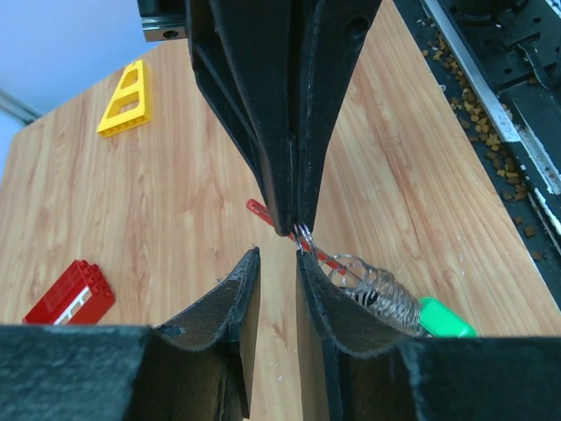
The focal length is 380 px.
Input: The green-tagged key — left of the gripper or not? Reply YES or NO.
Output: NO
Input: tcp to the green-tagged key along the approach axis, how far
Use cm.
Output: approx. 2.4 cm
